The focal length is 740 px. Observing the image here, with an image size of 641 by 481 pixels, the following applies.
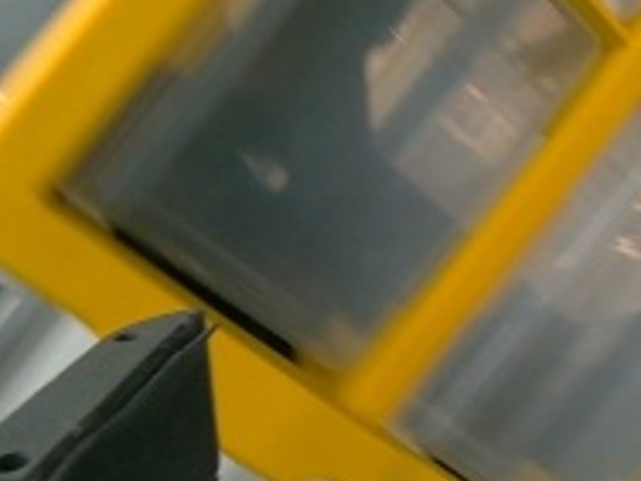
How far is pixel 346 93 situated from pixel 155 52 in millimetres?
44

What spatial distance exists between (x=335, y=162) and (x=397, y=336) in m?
0.05

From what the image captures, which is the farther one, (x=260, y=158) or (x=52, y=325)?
(x=52, y=325)

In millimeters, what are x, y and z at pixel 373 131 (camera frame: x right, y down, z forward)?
(14, -27, 185)

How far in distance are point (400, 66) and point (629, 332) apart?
9.8 cm

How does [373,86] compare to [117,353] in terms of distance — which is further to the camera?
[373,86]

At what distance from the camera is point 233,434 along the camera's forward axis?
0.574 ft

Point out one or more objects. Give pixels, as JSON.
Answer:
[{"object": "clear drawer fronts", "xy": [605, 295]}]

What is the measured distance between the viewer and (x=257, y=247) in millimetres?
184

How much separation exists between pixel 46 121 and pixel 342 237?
69 mm

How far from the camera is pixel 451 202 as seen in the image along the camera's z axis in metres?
0.19

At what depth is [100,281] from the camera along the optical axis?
0.17m

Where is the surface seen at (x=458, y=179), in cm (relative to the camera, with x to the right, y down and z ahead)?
(3.6, -1.6, 19.0)

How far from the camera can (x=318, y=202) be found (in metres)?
0.18

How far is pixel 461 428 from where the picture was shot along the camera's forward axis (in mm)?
192

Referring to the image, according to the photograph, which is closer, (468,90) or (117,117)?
(117,117)

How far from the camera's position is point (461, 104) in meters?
0.19

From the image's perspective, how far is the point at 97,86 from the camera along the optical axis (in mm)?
163
